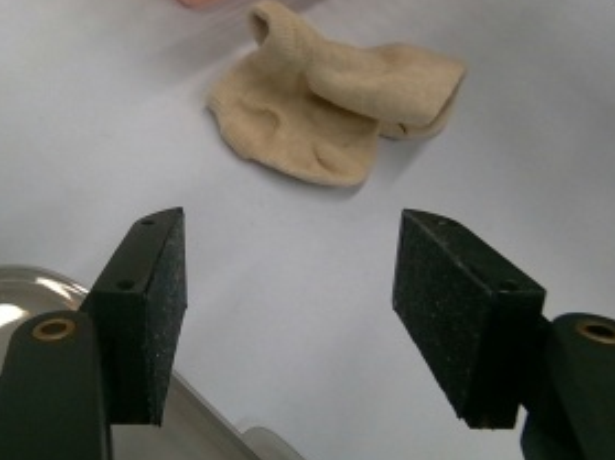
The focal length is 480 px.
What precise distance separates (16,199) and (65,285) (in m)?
0.04

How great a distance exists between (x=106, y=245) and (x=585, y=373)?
139 millimetres

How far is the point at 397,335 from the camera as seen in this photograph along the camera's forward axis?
0.630 feet

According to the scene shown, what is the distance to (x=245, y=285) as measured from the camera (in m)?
0.17

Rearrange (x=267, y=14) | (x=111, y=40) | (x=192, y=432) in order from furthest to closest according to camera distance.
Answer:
1. (x=111, y=40)
2. (x=267, y=14)
3. (x=192, y=432)

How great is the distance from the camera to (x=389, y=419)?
0.18 m

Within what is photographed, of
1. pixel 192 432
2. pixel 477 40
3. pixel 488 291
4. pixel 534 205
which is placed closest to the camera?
pixel 488 291

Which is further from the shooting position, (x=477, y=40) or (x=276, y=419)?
(x=477, y=40)

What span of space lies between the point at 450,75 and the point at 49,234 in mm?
176

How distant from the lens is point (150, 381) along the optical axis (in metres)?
0.07

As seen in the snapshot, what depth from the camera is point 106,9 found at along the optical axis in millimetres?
199

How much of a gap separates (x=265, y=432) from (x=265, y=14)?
0.477 feet

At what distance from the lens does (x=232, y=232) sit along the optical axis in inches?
7.09

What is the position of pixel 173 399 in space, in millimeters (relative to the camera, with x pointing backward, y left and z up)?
(-143, 42, -53)

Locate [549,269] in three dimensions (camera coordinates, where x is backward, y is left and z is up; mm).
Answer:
(-244, -114, -19)

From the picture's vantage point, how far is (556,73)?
32.4cm

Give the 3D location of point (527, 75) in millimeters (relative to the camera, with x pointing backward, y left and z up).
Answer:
(-309, -131, 93)

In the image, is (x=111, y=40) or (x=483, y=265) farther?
(x=111, y=40)

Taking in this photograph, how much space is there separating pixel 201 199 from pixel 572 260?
0.612 ft

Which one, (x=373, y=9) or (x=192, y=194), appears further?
(x=373, y=9)

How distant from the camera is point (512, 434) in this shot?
7.69 inches

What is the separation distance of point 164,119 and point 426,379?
145 mm

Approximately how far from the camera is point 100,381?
0.06 meters
